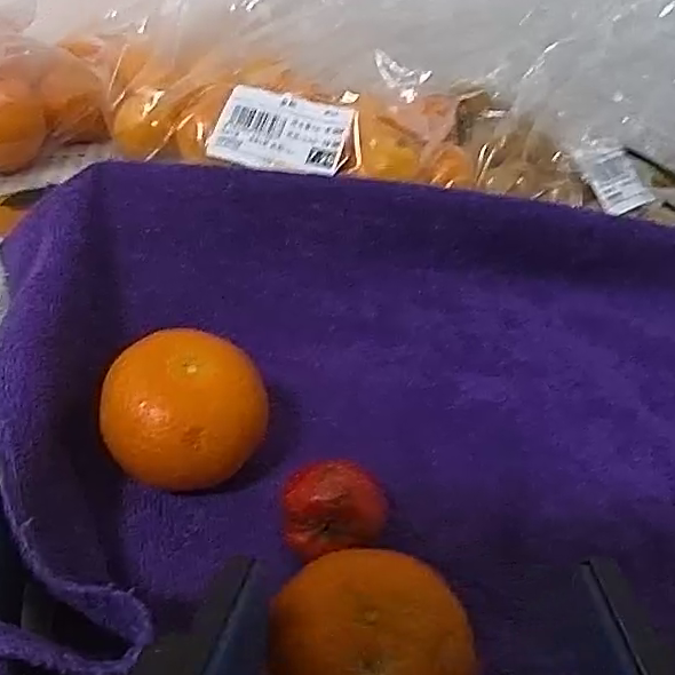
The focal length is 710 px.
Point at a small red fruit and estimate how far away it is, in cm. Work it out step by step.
Pixel: (332, 508)
Opposite edges: (282, 522), (382, 491)
Size in pixels = √((382 − 282)² + (522 − 491)²) = 105 px
True size ≈ 2.4 cm
Distance = focal length × true size / size in pixels = 710 × 2.4 / 105 = 16.2 cm
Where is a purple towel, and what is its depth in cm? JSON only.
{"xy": [491, 331], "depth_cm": 24.7}
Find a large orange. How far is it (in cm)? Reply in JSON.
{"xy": [370, 651], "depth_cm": 11.7}
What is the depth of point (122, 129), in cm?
27.3
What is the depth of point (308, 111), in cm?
28.1
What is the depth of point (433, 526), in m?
0.177
